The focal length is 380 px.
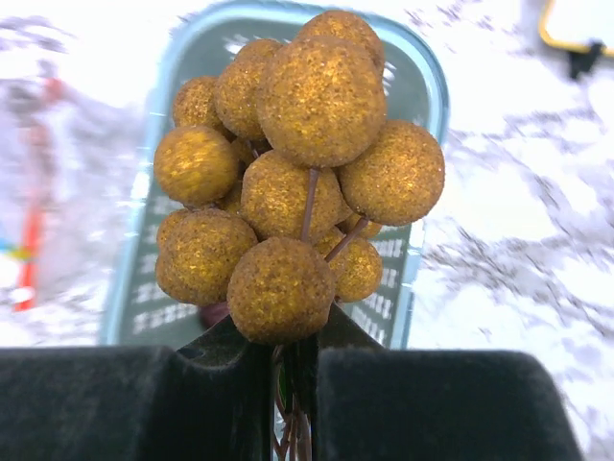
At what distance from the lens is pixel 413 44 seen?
0.817 feet

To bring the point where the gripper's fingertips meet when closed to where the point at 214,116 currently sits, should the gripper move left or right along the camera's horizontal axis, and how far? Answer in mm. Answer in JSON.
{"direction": "left", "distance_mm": 20}

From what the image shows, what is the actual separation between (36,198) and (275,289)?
1.548 ft

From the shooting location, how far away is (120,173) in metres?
0.429

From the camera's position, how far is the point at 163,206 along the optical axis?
280 mm

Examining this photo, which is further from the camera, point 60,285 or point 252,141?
point 60,285

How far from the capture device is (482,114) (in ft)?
1.385

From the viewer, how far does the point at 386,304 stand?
0.269m

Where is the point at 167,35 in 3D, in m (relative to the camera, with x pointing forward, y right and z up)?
(0.437, -0.165, 0.230)

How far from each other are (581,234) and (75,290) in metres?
0.569

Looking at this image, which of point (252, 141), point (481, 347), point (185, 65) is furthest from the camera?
point (481, 347)

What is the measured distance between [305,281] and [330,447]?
0.047 m

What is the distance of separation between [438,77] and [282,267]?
0.738 ft

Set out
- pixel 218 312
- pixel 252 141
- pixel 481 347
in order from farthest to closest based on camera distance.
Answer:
1. pixel 481 347
2. pixel 218 312
3. pixel 252 141

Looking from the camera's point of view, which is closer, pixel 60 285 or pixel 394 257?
pixel 394 257

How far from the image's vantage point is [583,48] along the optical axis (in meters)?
0.392

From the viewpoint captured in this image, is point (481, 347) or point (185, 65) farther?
point (481, 347)

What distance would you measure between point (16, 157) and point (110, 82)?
0.140 m

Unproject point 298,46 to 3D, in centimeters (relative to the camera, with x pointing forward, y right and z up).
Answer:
(7.6, -0.2, 3.7)

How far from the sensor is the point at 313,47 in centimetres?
7.4

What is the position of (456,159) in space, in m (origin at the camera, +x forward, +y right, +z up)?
(0.420, 0.165, 0.081)

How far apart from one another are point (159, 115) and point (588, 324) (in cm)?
46.9

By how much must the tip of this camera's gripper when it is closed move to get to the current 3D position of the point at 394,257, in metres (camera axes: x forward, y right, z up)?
(0.121, 0.068, 0.000)

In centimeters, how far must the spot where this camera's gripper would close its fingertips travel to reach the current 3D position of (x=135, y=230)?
15.3

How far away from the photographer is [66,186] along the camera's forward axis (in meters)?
0.430

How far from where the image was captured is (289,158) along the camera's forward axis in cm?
8.6

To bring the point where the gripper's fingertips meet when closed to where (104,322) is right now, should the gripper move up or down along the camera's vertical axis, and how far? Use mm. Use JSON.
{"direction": "down", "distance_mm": 42}
